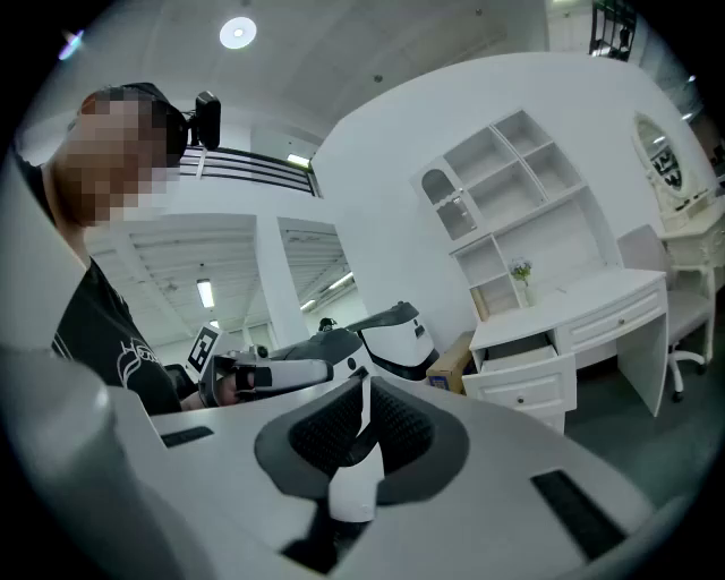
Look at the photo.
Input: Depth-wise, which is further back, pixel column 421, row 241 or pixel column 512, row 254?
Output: pixel column 421, row 241
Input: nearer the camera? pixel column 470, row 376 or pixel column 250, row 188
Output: pixel column 470, row 376
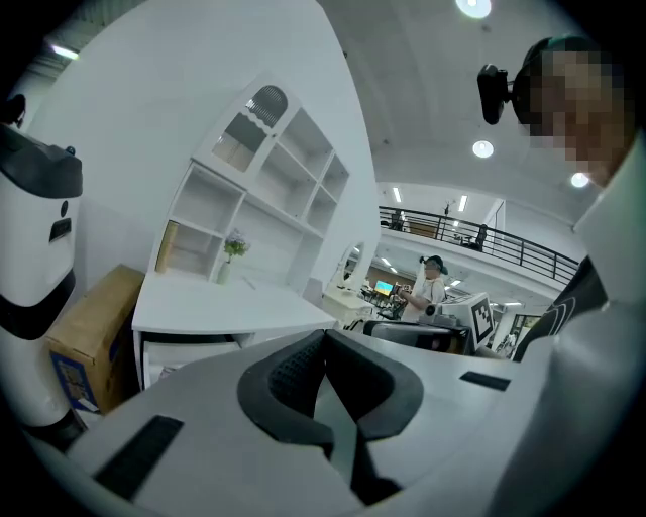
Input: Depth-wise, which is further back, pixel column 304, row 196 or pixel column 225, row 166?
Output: pixel column 304, row 196
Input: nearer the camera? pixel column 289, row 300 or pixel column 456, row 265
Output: pixel column 289, row 300
